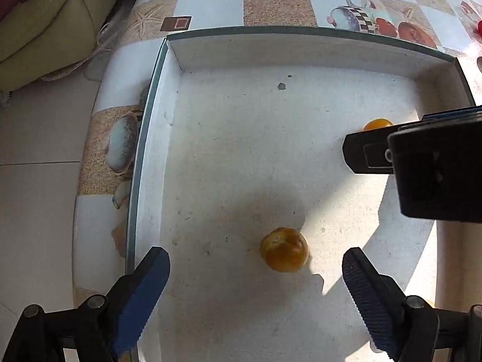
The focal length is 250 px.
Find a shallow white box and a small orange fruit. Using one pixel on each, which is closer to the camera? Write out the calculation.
Shallow white box: at (294, 45), depth: about 14.6 cm
Small orange fruit: at (284, 250), depth: about 11.5 cm
Compare the depths: 11.5 < 14.6
Closer: small orange fruit
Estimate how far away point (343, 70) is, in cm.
16.0
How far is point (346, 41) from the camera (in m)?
0.138
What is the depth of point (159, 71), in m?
0.135
